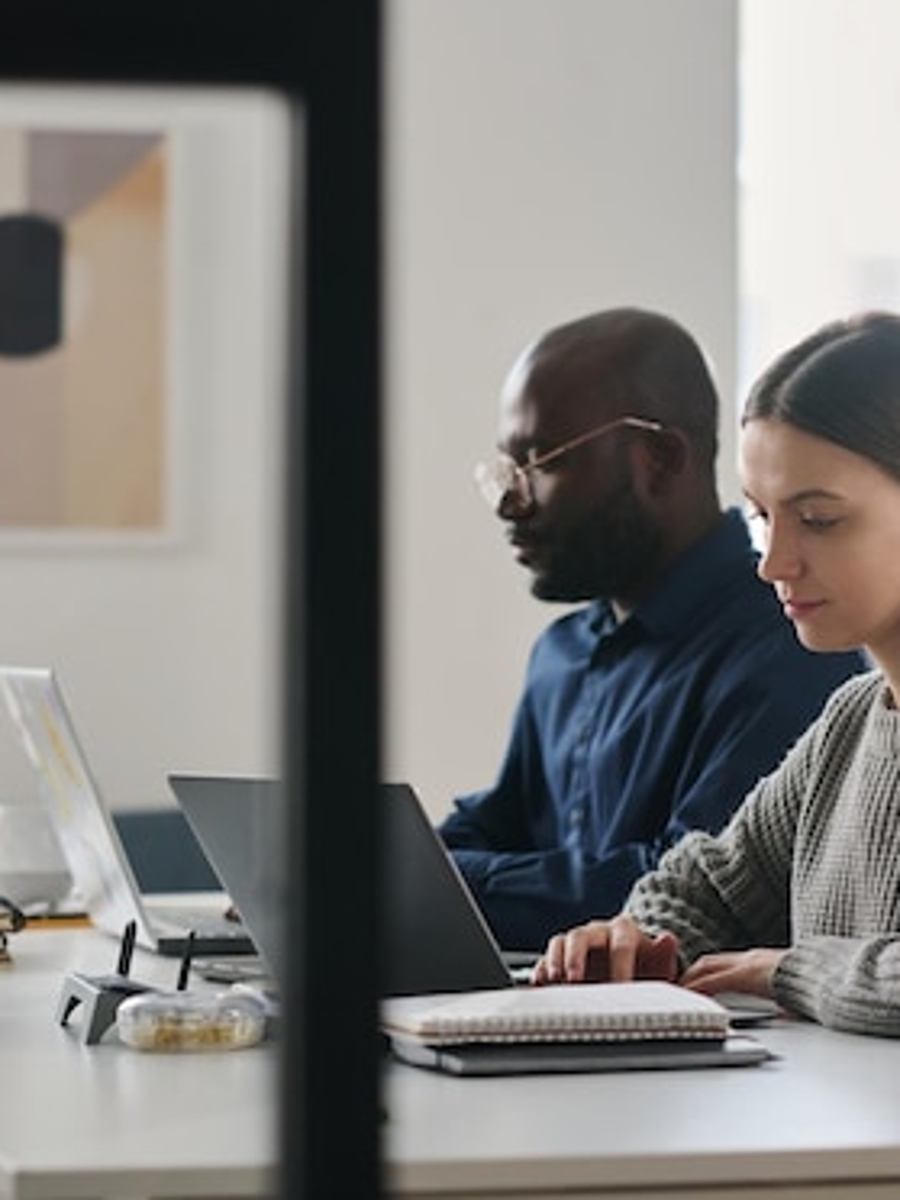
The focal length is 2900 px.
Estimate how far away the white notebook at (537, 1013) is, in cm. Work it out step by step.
Edges: (383, 1018), (725, 1009)
Actual size ≈ 23.3 cm
Size in the image = sqrt((725 - 383)^2 + (1018 - 1009)^2) = 342 px
Depth = focal length * actual size / size in the image = 2900 * 23.3 / 342 = 197.6 cm
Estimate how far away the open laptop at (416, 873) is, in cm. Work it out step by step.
Edges: (170, 779), (515, 981)
Actual size ≈ 30.7 cm
Size in the image = sqrt((515 - 170)^2 + (981 - 779)^2) = 400 px
Depth = focal length * actual size / size in the image = 2900 * 30.7 / 400 = 222.6 cm
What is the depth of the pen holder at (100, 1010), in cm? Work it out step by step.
Edges: (61, 992), (154, 992)
Actual size ≈ 6.9 cm
Size in the image = 154 - 61 = 93 px
Depth = focal length * actual size / size in the image = 2900 * 6.9 / 93 = 215.2 cm
